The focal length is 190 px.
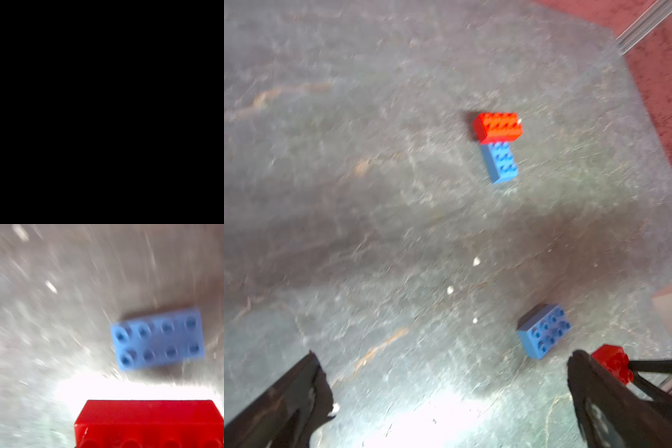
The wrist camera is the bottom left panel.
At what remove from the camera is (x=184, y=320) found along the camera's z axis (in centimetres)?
12.5

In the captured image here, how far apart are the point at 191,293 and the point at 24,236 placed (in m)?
0.14

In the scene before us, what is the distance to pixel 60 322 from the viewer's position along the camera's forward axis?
16.9 centimetres

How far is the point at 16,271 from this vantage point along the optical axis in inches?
6.82

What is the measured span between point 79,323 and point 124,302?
0.133ft

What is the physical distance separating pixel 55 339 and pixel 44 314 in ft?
0.07

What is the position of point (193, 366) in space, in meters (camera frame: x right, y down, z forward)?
(0.067, 0.023, 0.145)

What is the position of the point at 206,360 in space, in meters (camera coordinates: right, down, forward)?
(0.077, 0.018, 0.142)

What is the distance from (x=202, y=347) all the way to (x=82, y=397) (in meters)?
0.11

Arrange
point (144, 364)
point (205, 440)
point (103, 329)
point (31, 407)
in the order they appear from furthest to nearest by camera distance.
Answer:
1. point (31, 407)
2. point (103, 329)
3. point (144, 364)
4. point (205, 440)

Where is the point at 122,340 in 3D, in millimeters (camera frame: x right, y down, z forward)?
(8, 3, 137)

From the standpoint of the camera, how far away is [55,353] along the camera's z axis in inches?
6.84

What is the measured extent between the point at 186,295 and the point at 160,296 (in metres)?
0.02

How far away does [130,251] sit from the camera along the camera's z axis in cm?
14.9

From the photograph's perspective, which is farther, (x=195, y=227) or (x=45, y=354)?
(x=45, y=354)

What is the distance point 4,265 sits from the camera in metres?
0.17

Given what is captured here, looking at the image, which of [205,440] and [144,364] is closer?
[205,440]

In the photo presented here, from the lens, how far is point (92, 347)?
0.542 feet

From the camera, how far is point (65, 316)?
0.550ft

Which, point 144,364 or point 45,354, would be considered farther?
point 45,354

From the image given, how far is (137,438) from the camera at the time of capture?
7.6 cm

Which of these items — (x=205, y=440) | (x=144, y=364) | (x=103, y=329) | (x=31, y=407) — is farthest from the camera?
(x=31, y=407)

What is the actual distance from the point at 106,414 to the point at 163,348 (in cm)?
6.3
